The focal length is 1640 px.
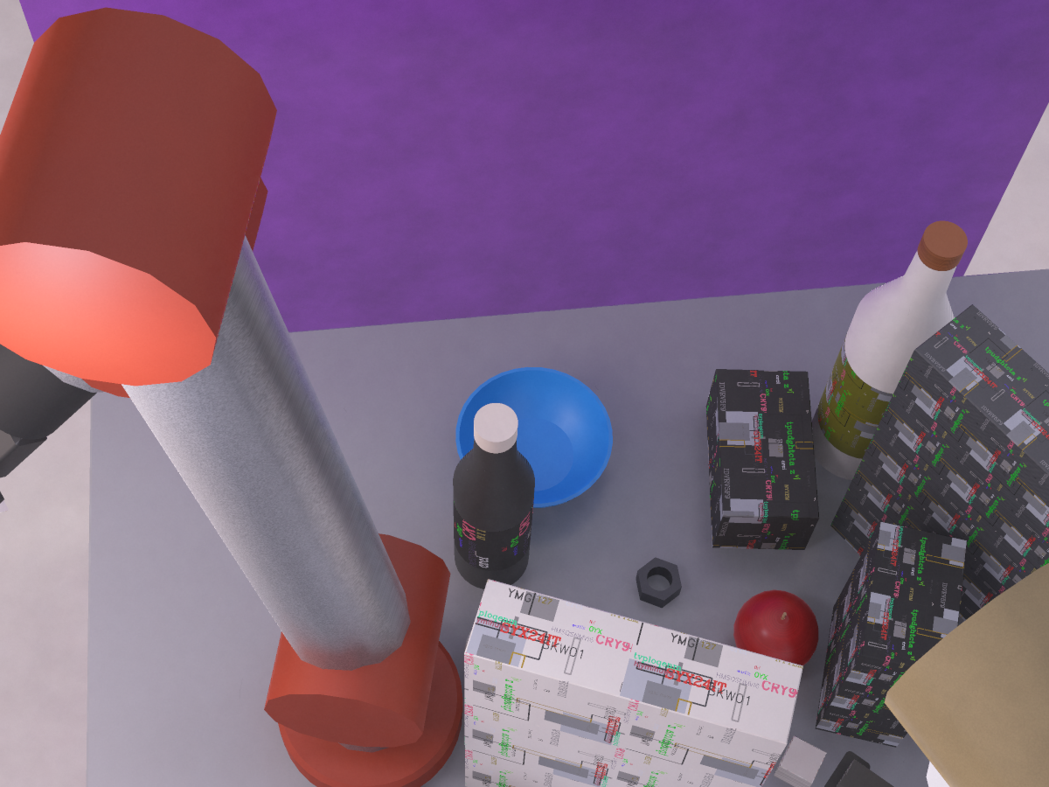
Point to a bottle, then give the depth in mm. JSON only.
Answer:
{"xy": [493, 502], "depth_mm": 1168}

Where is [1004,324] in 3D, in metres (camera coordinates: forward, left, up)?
(1.434, -0.421, 0.060)

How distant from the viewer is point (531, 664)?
0.965m

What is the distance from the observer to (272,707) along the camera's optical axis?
1.076 metres

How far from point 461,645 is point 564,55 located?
0.510 meters

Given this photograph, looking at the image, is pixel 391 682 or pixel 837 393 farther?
pixel 837 393

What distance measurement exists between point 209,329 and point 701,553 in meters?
0.746

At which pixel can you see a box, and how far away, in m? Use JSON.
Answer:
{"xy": [614, 700], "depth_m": 0.965}

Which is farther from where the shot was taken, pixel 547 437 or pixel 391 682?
pixel 547 437

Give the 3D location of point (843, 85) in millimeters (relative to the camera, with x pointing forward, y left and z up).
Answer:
(1487, -289, 280)

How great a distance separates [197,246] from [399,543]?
19.08 inches

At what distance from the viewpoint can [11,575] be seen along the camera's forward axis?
207.2 cm

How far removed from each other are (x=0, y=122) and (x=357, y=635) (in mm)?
1649

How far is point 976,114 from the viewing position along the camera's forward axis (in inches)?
61.02

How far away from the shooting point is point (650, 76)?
1.445 metres

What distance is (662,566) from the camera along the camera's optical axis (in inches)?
51.06

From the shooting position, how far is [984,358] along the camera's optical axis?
3.549 ft

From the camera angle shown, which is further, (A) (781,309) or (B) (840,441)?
(A) (781,309)

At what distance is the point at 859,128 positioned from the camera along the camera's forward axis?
154.8 centimetres
